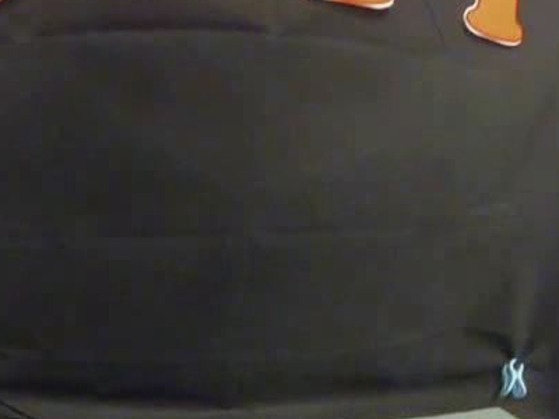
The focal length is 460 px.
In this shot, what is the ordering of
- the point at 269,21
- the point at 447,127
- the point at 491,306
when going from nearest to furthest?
the point at 269,21
the point at 447,127
the point at 491,306

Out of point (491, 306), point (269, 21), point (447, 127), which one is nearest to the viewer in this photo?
point (269, 21)

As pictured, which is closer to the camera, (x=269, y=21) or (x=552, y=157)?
(x=269, y=21)

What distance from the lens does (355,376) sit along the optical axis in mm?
959

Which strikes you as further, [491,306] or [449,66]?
[491,306]

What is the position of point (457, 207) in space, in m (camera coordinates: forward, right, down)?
(0.824, 0.346, -0.018)

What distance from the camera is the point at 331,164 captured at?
28.73 inches

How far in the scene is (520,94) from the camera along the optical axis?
742 millimetres

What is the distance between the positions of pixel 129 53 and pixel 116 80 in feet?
0.159

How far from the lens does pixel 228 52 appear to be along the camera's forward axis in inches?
24.17

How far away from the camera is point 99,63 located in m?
0.574

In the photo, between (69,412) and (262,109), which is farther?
(69,412)

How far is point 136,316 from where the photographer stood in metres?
0.775

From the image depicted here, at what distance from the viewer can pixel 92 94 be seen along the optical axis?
59.3 centimetres

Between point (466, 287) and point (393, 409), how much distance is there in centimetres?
39.7

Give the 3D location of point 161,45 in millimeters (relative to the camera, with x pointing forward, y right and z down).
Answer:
(585, -152, -272)

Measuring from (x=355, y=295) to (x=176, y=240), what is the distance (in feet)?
1.211

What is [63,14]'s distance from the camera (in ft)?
1.732

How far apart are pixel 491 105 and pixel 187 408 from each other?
0.963m

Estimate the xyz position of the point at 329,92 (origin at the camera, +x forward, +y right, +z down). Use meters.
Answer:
(0.677, 0.082, -0.208)

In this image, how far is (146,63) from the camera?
1.940 ft

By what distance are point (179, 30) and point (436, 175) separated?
0.508 m

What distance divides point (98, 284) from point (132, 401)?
0.364 metres
